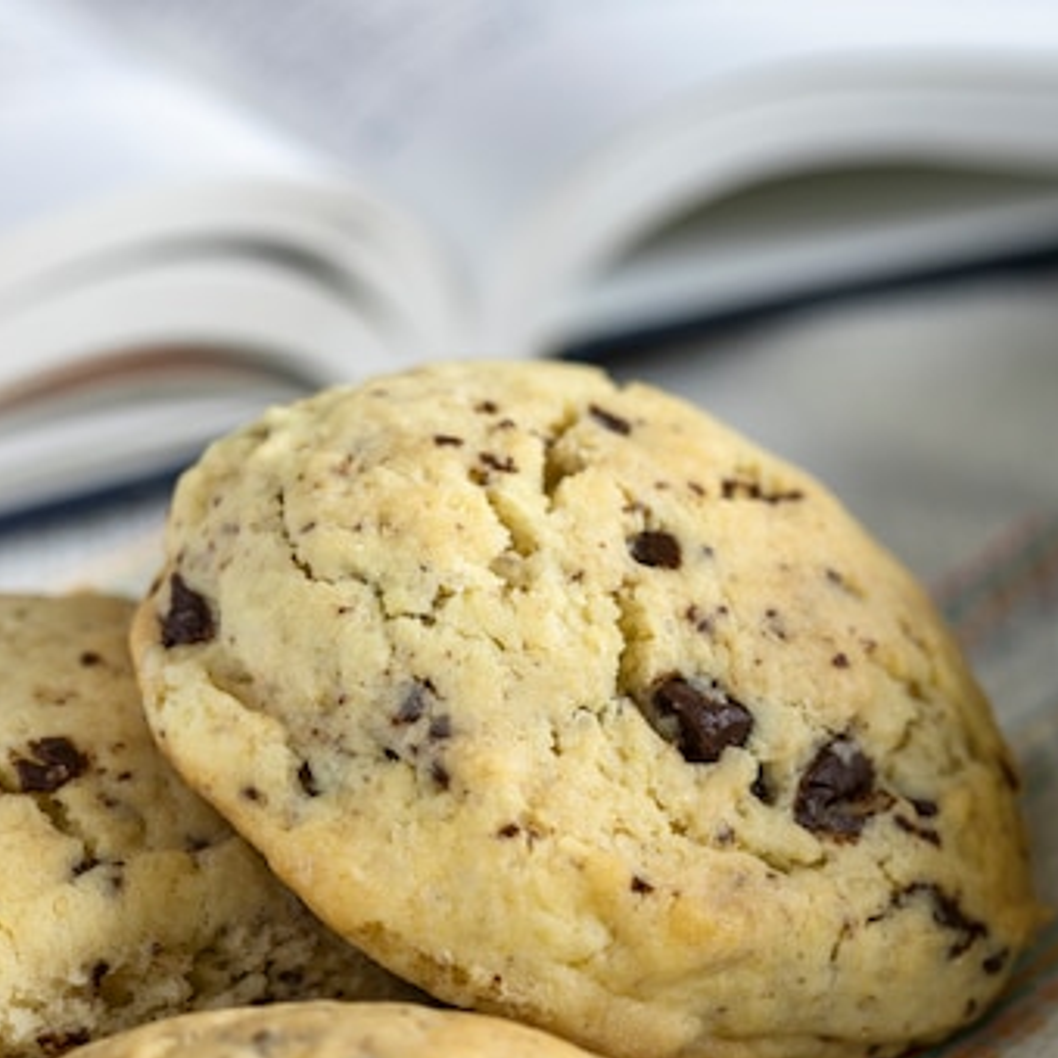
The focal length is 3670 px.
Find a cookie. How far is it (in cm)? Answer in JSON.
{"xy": [589, 723], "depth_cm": 30.2}
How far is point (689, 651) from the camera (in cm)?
30.9
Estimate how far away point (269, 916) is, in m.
0.308
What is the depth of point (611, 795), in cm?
30.0
